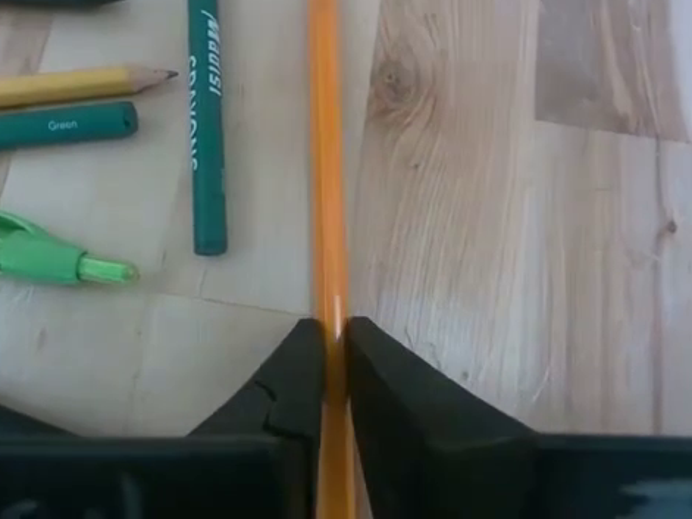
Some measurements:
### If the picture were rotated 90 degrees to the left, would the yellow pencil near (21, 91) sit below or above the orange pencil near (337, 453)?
Below

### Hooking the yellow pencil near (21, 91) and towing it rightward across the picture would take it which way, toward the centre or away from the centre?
Toward the centre

